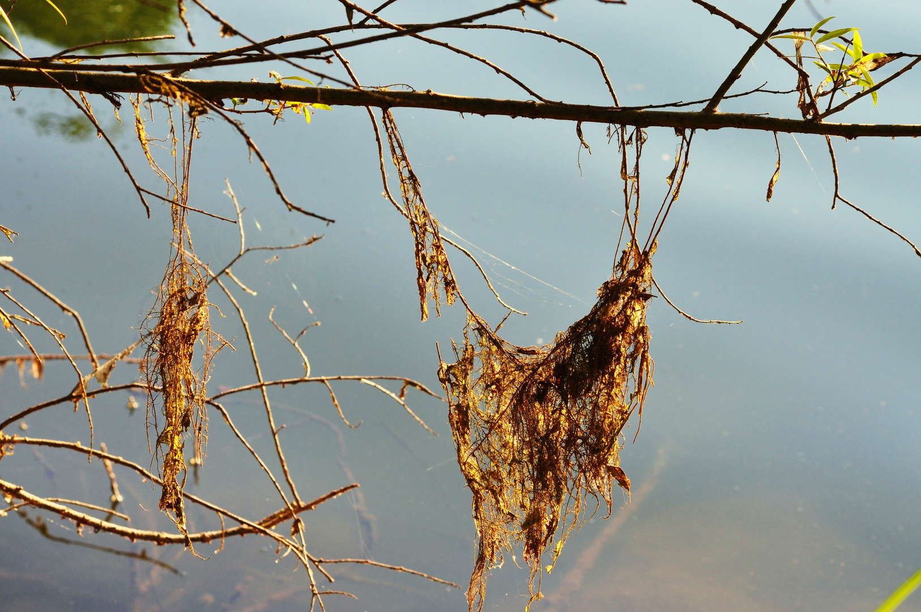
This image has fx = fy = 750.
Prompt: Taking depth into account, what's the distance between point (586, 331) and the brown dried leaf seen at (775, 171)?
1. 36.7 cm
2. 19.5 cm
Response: 2

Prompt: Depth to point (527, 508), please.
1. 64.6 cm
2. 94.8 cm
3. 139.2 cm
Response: 1

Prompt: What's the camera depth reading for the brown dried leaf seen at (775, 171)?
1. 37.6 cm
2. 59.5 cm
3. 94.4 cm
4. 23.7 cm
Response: 2

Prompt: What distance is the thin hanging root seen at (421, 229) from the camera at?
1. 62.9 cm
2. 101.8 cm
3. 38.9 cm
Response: 1

